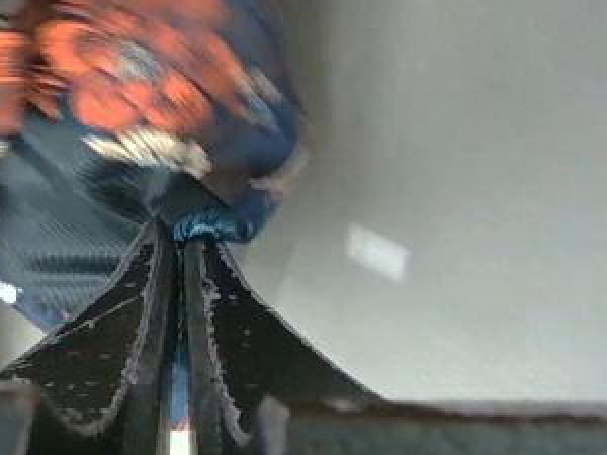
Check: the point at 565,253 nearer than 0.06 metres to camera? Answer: Nope.
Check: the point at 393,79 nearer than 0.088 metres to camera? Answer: Nope.
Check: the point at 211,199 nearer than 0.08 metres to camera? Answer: Nope.
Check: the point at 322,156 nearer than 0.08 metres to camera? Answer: Nope.
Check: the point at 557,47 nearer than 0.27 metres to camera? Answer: Yep.
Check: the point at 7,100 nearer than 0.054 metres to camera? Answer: Nope.
